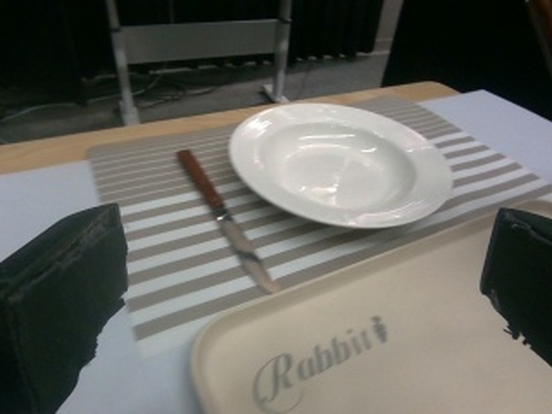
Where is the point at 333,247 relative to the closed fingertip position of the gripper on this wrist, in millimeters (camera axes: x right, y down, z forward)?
(41, 26, 201)

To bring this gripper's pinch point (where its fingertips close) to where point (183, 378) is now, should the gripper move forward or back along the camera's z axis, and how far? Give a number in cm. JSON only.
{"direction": "forward", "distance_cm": 10.8}

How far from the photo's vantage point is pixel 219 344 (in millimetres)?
236

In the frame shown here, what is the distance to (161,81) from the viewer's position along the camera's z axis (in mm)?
2036

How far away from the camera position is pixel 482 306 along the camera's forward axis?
27.9 cm

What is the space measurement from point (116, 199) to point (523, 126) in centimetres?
54.4

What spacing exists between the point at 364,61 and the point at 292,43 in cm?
55.2

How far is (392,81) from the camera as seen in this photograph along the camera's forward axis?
1.53 m

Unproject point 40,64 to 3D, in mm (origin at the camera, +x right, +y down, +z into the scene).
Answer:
(-941, -569, 1469)

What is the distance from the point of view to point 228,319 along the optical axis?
0.795ft

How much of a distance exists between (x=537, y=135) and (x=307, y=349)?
47.4 cm

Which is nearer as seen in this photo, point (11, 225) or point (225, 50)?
point (11, 225)

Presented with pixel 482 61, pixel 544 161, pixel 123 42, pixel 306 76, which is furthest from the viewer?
pixel 306 76

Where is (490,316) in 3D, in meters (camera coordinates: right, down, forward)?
(0.155, 0.079, 0.272)

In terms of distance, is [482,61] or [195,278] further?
[482,61]

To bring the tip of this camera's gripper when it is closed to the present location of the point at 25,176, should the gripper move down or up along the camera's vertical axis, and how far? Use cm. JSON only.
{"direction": "up", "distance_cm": 3.7}

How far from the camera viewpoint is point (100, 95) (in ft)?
6.18

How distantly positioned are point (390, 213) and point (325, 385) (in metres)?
0.15

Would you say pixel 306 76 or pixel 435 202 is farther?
pixel 306 76

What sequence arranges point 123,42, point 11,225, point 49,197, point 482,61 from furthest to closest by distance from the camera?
point 123,42 → point 482,61 → point 49,197 → point 11,225

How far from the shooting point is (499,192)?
40.0 cm

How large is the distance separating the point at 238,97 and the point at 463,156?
65.63 inches

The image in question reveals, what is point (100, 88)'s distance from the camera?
1937 millimetres

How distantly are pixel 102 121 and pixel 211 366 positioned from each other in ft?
5.64

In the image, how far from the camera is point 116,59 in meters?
1.53

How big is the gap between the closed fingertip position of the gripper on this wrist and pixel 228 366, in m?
0.15

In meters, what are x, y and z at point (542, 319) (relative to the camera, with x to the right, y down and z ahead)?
(0.053, 0.022, 0.075)
